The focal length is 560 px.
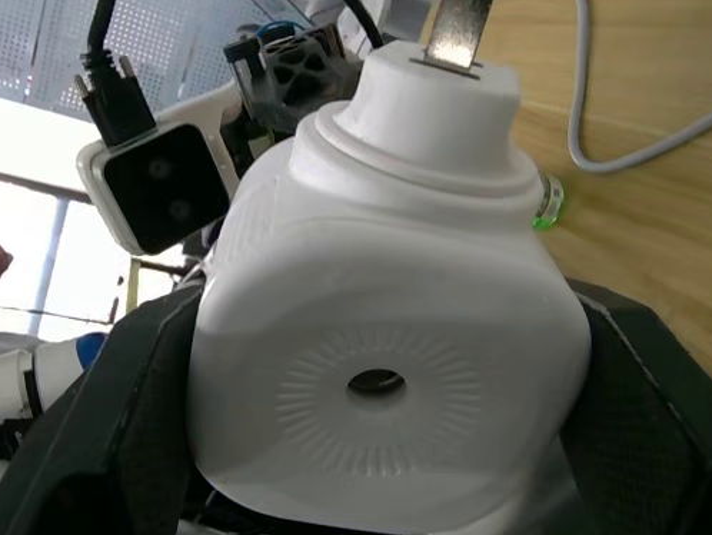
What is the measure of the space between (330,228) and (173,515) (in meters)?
0.046

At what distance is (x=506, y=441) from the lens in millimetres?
90

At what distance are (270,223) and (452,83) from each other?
0.099 ft

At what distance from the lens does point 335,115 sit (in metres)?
0.083

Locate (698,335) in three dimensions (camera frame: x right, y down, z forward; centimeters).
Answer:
(18.8, 3.7, 31.7)

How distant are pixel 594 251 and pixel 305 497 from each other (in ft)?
1.150

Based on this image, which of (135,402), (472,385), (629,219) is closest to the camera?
(135,402)

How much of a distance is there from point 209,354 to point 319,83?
141mm

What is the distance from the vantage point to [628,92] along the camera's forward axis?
0.392m

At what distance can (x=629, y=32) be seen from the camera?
1.317 ft

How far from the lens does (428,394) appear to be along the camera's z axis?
8.6cm

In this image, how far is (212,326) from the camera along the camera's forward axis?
74 mm

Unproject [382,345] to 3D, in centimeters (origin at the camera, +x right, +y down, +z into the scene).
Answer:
(0.4, 1.1, 7.9)

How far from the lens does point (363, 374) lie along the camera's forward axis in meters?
0.088

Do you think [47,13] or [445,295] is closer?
[445,295]

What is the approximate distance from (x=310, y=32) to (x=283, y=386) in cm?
16.7

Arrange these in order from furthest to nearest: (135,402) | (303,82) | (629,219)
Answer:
(629,219) > (303,82) > (135,402)

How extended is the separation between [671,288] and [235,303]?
33.1 centimetres

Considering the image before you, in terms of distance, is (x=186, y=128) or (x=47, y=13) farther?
(x=47, y=13)

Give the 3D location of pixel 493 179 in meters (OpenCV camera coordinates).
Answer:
(0.019, -0.012, 0.076)

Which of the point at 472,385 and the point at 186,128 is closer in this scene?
the point at 472,385

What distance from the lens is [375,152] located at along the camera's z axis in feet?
0.244

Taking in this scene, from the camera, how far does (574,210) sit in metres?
0.418
